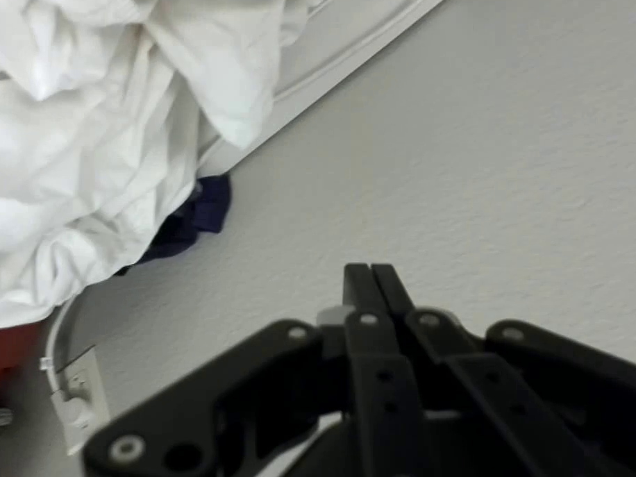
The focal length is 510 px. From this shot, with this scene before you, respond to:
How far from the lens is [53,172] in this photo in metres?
0.358

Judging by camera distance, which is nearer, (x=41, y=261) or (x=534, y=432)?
(x=534, y=432)

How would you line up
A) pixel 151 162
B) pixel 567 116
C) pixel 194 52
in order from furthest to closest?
pixel 567 116, pixel 151 162, pixel 194 52

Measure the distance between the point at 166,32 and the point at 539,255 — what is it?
1.230ft

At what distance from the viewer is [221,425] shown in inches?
3.65

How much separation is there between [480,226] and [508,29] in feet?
0.842

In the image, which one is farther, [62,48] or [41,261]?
[41,261]

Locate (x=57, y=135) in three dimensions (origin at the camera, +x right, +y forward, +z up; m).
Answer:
(-0.189, 0.356, 0.075)

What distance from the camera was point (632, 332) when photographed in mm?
433

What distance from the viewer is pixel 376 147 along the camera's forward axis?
0.617 m

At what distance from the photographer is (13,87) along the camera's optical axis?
0.334 meters

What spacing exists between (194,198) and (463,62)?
0.365 meters

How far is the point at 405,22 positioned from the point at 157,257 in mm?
437

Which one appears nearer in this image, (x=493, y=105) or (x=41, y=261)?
(x=41, y=261)

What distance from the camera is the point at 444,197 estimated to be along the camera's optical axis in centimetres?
55.4

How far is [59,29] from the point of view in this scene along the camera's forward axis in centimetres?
29.4

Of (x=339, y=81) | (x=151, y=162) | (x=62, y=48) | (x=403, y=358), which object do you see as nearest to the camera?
(x=403, y=358)

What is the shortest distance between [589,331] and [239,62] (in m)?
0.361

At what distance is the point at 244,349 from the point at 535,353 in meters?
0.065

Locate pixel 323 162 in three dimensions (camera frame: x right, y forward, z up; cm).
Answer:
(0.6, 64.0, 9.5)

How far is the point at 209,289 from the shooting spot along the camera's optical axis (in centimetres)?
62.3

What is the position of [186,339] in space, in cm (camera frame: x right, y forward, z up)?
(-16.0, 60.5, -12.3)

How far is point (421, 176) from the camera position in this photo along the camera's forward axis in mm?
576
